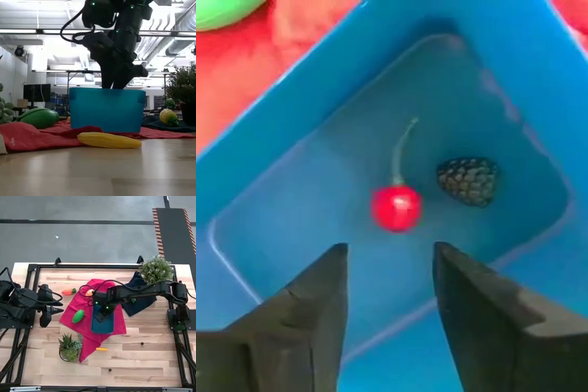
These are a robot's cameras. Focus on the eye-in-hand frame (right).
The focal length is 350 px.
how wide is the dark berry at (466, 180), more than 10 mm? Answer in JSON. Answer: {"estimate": true}
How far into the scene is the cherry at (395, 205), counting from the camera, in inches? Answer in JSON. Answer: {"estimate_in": 6.4}
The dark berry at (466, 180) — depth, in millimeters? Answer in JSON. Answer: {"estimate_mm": 162}
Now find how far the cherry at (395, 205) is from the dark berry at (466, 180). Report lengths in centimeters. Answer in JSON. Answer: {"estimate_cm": 3.5}
